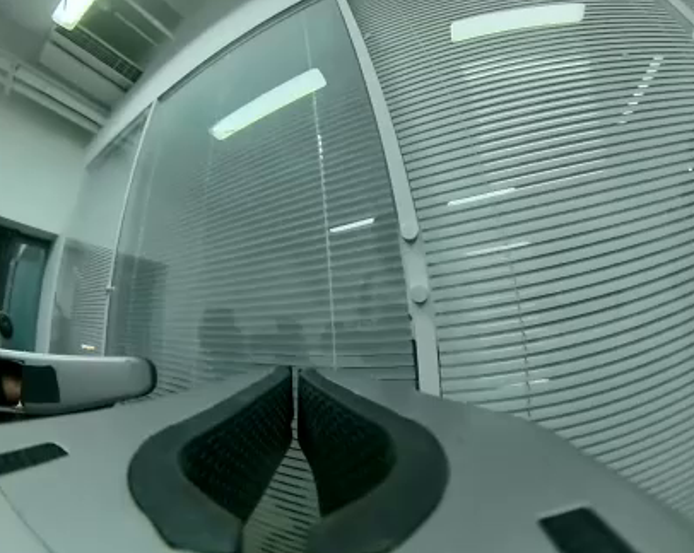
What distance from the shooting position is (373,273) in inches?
20.50

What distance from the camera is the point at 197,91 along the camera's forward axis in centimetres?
89.0

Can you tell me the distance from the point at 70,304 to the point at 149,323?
96.8 centimetres

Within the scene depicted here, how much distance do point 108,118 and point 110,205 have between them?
1400mm

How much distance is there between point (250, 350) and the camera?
582 mm

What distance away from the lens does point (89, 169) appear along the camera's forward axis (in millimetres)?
1322

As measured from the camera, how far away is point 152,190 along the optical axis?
0.847 m

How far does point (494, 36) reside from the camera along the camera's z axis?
483 mm

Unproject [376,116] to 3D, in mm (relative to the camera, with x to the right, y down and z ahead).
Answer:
(82, -364, 534)

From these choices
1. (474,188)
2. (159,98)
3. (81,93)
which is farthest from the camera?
(81,93)

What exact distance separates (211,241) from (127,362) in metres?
0.634

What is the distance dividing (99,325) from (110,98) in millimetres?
2274

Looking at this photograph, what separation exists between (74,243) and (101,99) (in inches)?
61.63

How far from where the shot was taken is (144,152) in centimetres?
95.3

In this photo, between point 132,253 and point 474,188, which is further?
point 132,253

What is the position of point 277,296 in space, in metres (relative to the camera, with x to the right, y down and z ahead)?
(-0.157, 0.048, 0.581)

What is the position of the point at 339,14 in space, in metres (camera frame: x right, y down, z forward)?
(0.023, -0.955, 0.672)

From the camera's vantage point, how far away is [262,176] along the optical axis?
652 millimetres

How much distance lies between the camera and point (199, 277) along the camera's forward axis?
26.42 inches

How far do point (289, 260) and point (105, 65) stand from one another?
8.364 ft

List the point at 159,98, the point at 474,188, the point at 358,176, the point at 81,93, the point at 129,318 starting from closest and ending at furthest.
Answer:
1. the point at 474,188
2. the point at 358,176
3. the point at 129,318
4. the point at 159,98
5. the point at 81,93

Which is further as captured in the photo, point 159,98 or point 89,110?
point 89,110

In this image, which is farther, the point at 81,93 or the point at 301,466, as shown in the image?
the point at 81,93
